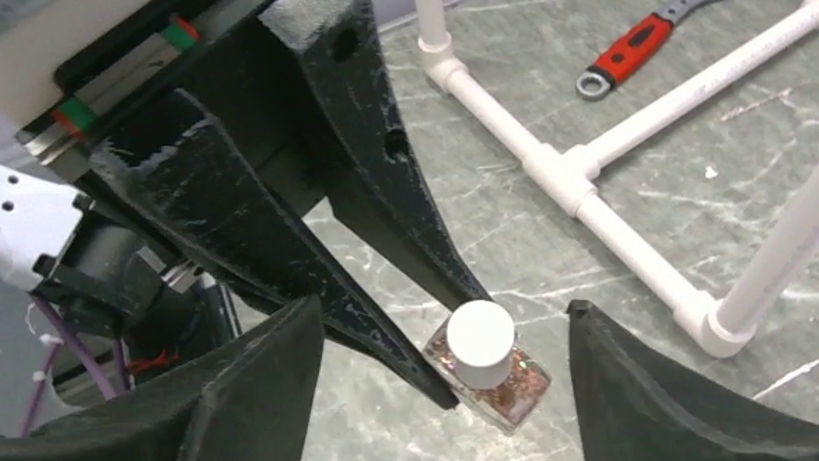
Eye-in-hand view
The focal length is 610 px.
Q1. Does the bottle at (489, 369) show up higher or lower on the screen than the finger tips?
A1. Lower

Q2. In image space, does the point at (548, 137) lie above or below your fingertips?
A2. Above

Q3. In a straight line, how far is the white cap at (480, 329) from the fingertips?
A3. Around 0.011 m

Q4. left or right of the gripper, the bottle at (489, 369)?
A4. Right

